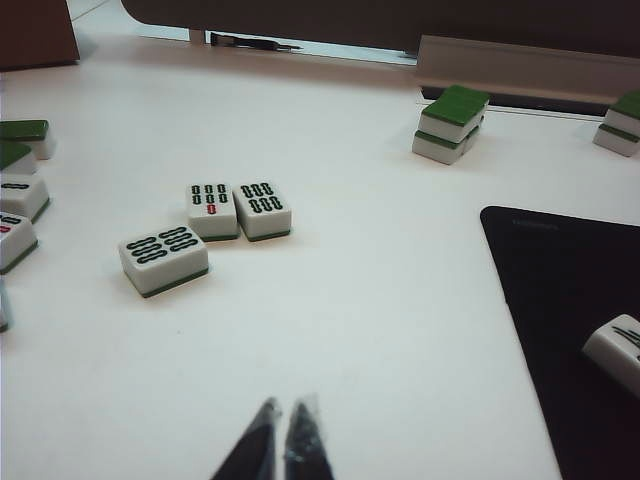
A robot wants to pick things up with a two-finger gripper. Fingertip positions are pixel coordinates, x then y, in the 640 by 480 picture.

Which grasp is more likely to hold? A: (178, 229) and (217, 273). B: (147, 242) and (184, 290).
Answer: B

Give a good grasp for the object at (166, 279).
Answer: [[102, 281], [220, 250]]

